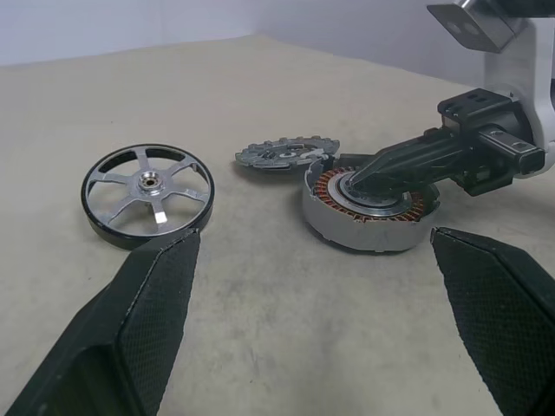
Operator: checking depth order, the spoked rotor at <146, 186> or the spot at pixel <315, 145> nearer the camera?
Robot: spoked rotor at <146, 186>
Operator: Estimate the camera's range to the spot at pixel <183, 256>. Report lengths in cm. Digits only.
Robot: 8.9
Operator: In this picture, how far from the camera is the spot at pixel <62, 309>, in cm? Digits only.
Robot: 17.2
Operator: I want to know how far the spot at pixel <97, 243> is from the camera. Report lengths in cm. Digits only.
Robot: 20.7
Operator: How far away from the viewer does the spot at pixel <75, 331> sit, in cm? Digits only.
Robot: 5.8
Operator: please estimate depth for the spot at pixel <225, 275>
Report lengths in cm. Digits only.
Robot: 19.8
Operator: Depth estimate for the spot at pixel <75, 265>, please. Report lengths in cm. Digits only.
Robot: 19.3
